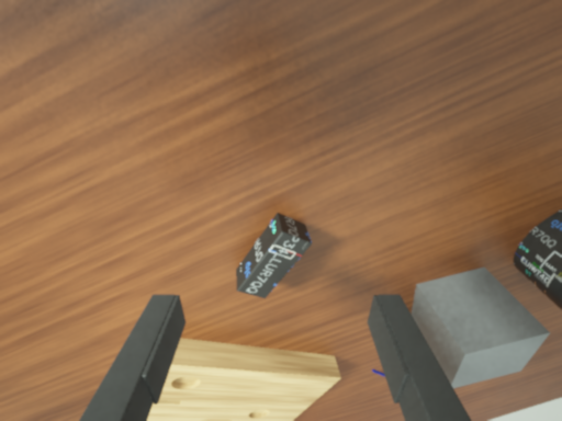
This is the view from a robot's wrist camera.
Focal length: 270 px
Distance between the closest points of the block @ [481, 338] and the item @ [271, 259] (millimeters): 125
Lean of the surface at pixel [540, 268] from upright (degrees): 2
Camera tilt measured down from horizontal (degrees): 53
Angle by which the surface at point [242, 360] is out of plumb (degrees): 0
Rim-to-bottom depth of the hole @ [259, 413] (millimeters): 5
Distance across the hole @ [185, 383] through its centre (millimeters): 22
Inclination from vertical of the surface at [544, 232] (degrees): 2
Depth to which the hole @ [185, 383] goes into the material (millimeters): 5
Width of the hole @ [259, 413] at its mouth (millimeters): 22
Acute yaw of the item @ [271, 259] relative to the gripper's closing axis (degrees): 58
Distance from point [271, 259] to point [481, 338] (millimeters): 157
